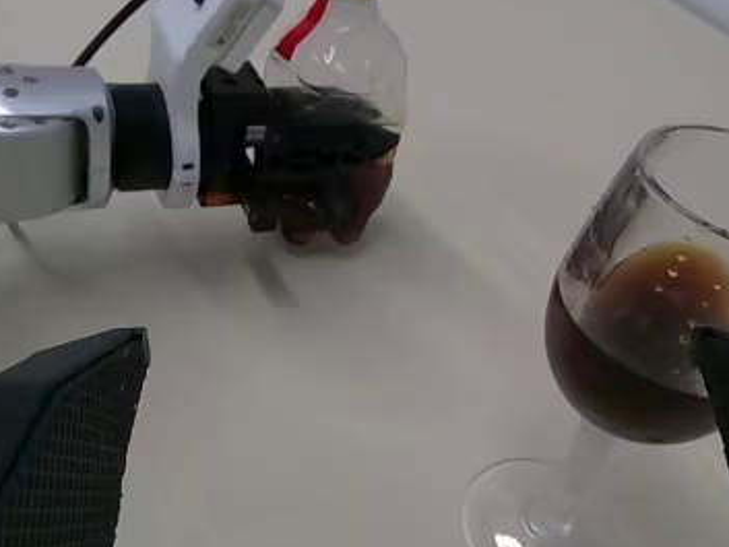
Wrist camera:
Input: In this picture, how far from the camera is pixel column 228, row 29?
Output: 0.351 meters from the camera.
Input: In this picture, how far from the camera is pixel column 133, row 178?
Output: 0.374 meters from the camera.
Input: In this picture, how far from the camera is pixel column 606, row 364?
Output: 0.254 meters from the camera.
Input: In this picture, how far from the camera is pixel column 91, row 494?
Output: 0.081 meters from the camera.
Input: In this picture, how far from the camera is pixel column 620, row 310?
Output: 0.245 meters from the camera.
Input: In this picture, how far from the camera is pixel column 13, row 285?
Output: 0.393 meters from the camera.
